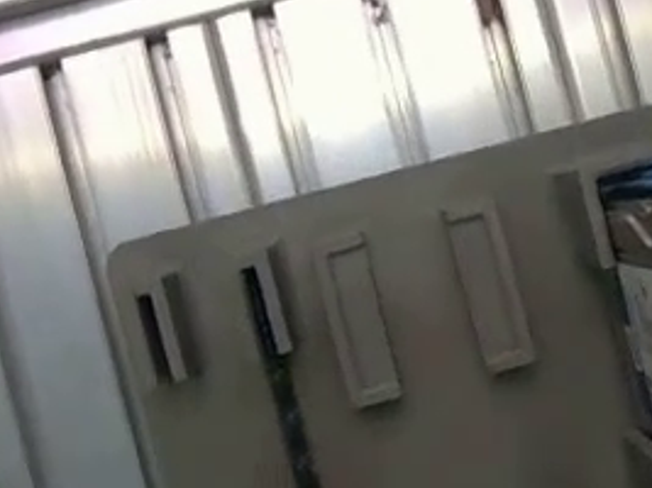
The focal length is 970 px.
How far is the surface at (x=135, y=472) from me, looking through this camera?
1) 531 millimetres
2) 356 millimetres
2) 356 millimetres
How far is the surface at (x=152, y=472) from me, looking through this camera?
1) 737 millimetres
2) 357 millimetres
2) 357 millimetres
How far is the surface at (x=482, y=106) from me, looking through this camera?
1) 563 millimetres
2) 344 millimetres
2) 344 millimetres
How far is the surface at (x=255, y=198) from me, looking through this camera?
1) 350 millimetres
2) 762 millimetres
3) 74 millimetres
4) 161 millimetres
1) 350 millimetres
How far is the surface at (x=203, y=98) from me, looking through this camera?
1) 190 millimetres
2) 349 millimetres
2) 349 millimetres
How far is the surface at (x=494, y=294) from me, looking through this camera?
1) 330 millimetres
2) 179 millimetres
1) 330 millimetres
